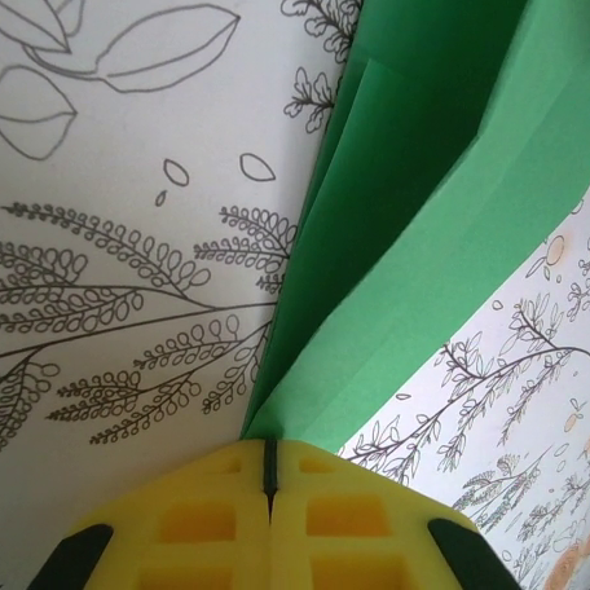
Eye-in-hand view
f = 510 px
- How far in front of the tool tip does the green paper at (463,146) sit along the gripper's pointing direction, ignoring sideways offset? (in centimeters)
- 2.1 centimeters
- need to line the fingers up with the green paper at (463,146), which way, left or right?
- right
